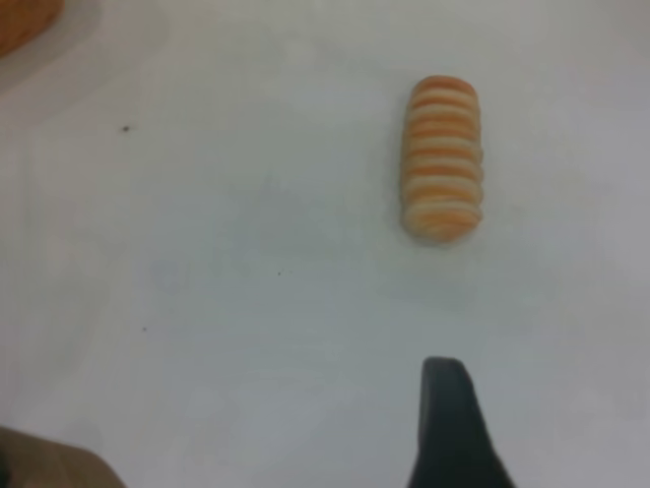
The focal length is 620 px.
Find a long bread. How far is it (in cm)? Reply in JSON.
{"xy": [442, 158], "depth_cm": 46.8}
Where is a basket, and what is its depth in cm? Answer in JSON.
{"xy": [20, 20], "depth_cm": 50.4}
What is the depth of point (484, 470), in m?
0.087
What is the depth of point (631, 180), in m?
0.519
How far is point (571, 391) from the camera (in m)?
0.442
